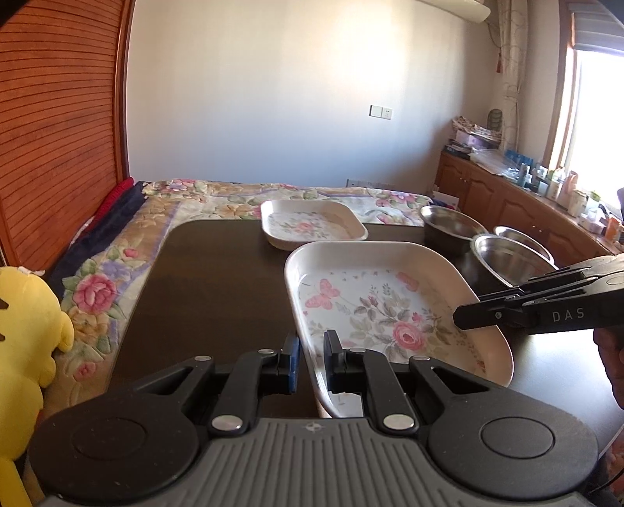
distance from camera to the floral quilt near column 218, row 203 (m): 1.14
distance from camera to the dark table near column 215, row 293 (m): 0.29
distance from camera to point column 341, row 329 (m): 0.18
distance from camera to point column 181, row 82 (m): 1.50
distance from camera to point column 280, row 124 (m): 1.80
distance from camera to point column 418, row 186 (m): 2.20
